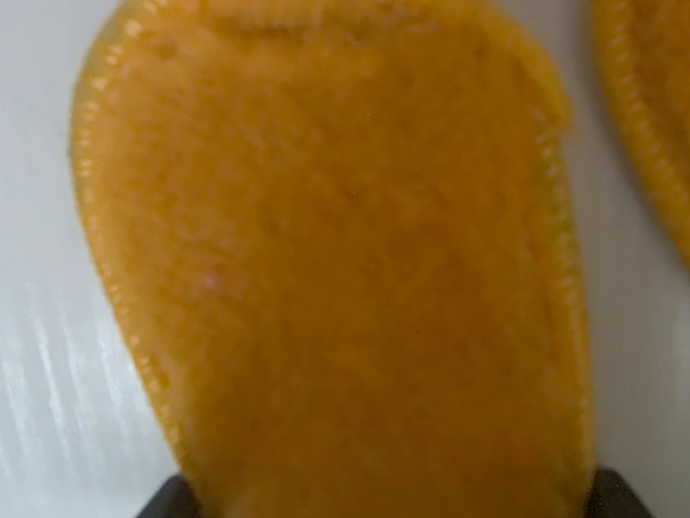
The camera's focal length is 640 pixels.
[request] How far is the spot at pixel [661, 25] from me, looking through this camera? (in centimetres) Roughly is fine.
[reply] 7cm.
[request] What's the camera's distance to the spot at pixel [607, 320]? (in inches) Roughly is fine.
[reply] 3in.
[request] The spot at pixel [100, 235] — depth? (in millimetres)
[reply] 85mm.
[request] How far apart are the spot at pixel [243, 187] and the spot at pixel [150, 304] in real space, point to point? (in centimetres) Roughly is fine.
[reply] 2cm.
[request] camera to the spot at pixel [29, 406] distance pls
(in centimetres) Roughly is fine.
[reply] 11cm.
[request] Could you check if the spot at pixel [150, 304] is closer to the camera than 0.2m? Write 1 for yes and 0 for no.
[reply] 1
